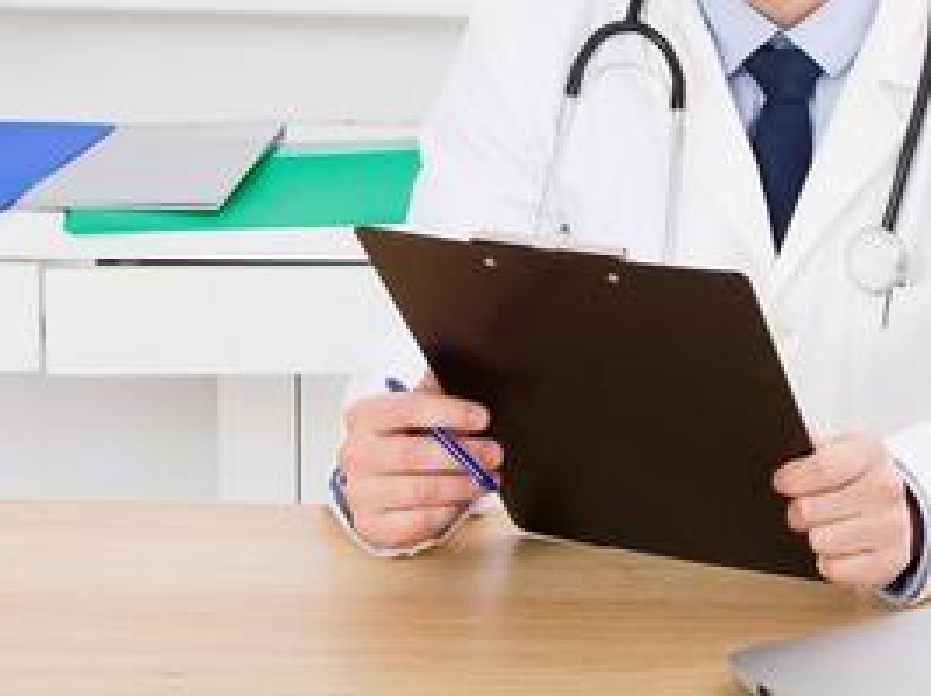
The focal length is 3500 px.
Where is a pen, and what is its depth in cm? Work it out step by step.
Pixel: (453, 449)
Edges: (390, 379), (495, 491)
Apparent span = sqrt((495 - 390)**2 + (491 - 379)**2) = 154 px
Actual span ~ 10.0 cm
Depth = focal length * actual span / apparent span = 3500 * 10.0 / 154 = 227.3 cm
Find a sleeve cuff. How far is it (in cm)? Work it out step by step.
Pixel: (369, 547)
Edges: (327, 505), (442, 543)
Apparent span = sqrt((442 - 327)**2 + (543 - 505)**2) = 121 px
Actual span ~ 8.2 cm
Depth = focal length * actual span / apparent span = 3500 * 8.2 / 121 = 237.2 cm
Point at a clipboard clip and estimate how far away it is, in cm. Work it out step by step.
Pixel: (547, 243)
Edges: (470, 236), (624, 253)
Apparent span = sqrt((624 - 470)**2 + (253 - 236)**2) = 155 px
Actual span ~ 9.4 cm
Depth = focal length * actual span / apparent span = 3500 * 9.4 / 155 = 212.3 cm
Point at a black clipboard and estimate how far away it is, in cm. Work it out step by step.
Pixel: (614, 393)
Edges: (358, 229), (813, 557)
Apparent span = sqrt((813 - 358)**2 + (557 - 229)**2) = 561 px
Actual span ~ 34.4 cm
Depth = focal length * actual span / apparent span = 3500 * 34.4 / 561 = 214.6 cm
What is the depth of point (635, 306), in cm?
205.9
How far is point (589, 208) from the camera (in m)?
2.77
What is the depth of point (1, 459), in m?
4.27
